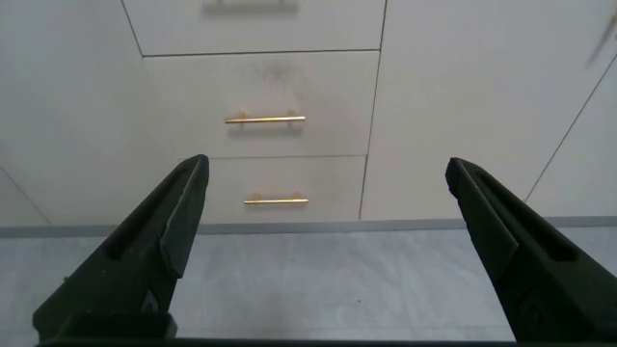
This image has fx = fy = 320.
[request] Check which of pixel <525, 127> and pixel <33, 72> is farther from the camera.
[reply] pixel <525, 127>
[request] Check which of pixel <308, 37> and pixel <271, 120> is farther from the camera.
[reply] pixel <271, 120>
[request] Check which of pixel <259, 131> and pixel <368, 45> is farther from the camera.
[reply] pixel <259, 131>
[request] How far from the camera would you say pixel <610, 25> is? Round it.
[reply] approx. 0.49 meters
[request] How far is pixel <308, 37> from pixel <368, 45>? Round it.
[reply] approx. 0.10 meters
